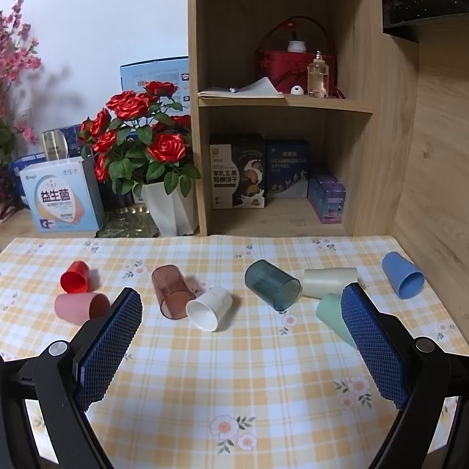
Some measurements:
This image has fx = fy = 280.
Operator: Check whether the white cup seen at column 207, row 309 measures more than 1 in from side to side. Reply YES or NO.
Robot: YES.
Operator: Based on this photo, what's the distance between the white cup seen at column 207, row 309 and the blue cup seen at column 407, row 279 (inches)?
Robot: Roughly 16.7 in.
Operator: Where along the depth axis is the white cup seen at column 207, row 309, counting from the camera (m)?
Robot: Roughly 0.456 m.
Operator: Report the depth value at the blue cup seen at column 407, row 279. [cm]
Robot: Roughly 50.7 cm.
